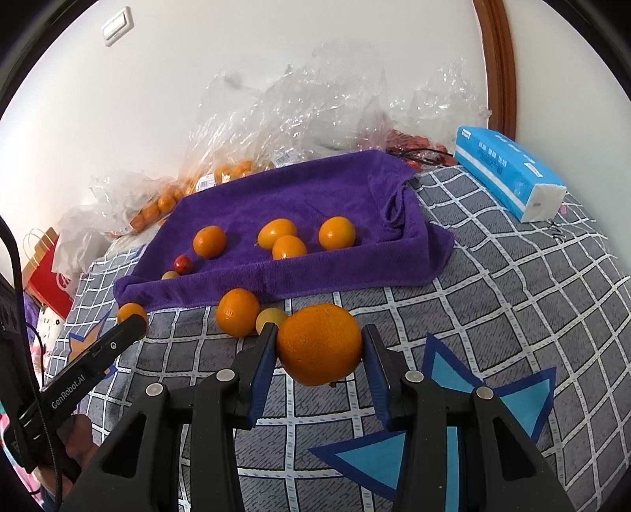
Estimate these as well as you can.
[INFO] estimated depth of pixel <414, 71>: 0.34m
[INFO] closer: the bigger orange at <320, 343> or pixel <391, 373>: pixel <391, 373>
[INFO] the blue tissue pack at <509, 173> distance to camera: 0.19m
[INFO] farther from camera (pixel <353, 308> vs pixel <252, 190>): pixel <252, 190>
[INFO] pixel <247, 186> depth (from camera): 0.35m
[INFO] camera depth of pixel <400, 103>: 0.37m
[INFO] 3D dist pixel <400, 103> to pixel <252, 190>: 0.32m
